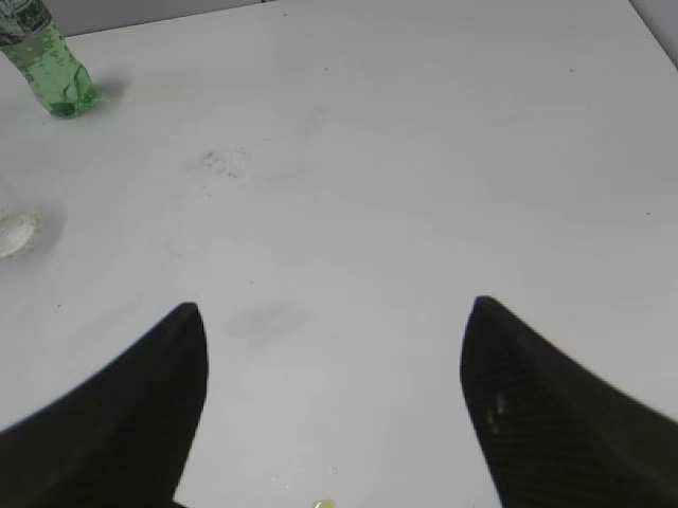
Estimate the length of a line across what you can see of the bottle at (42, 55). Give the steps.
Real span ≈ 5.4 cm
Edge pixels: (19, 70), (65, 41)
Span in pixels = √((65 - 19)² + (70 - 41)²) = 54 px
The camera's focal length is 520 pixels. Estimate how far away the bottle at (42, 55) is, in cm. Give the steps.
Distance from the camera = focal length × real span / span in pixels = 520 × 5.4 / 54 = 52.0 cm
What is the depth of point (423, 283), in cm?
37.6
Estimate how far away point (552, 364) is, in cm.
9.1
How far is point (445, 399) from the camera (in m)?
0.325
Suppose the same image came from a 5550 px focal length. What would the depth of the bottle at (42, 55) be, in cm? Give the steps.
Distance from the camera = focal length × real span / span in pixels = 5550 × 5.4 / 54 = 555.0 cm
